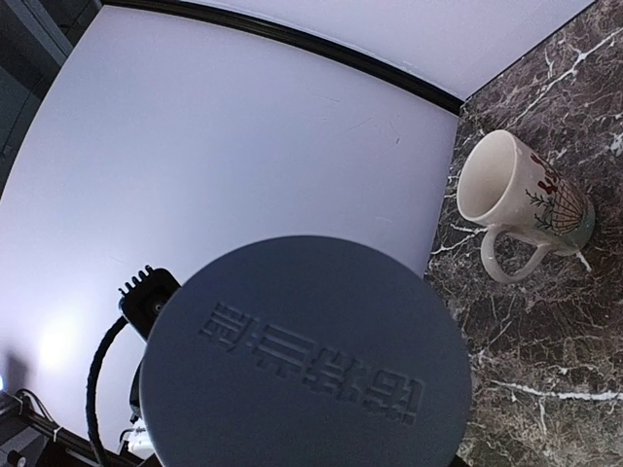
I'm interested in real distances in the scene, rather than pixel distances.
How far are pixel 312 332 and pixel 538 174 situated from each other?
0.268m

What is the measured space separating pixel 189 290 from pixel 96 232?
2.070ft

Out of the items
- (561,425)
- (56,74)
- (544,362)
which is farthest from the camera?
(56,74)

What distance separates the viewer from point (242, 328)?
71 millimetres

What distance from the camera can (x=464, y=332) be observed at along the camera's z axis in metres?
0.423

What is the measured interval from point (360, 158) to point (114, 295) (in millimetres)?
566

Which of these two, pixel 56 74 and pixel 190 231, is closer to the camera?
pixel 190 231

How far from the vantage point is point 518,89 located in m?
0.444

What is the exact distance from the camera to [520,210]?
0.795 ft

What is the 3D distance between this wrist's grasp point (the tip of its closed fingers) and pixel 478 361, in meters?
0.376

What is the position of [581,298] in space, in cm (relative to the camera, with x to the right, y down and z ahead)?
(27.7, 6.3, 24.6)

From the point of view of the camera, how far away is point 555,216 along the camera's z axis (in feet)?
0.798

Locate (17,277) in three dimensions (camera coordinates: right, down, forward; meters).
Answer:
(-0.622, 0.094, 0.538)

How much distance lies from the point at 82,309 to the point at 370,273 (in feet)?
2.215

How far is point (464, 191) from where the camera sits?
31.0cm

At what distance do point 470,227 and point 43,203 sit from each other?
83.3 cm

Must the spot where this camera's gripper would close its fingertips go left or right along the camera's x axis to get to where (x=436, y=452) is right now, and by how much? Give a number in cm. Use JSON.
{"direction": "right", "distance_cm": 2.8}

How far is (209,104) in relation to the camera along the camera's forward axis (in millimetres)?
635

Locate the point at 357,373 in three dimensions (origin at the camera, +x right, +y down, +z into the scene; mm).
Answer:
(12, 30, 67)

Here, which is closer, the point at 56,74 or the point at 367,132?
the point at 367,132

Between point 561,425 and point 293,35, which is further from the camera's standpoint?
point 293,35

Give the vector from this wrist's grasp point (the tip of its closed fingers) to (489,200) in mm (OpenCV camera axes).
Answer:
(187, -86, 205)

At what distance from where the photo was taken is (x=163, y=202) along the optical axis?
603 millimetres

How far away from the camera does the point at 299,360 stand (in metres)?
0.068

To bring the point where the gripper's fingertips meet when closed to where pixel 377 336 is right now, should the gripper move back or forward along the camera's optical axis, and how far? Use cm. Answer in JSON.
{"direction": "back", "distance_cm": 2.2}

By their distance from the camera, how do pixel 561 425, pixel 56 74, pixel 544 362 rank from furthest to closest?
pixel 56 74
pixel 544 362
pixel 561 425

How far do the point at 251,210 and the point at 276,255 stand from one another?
552mm
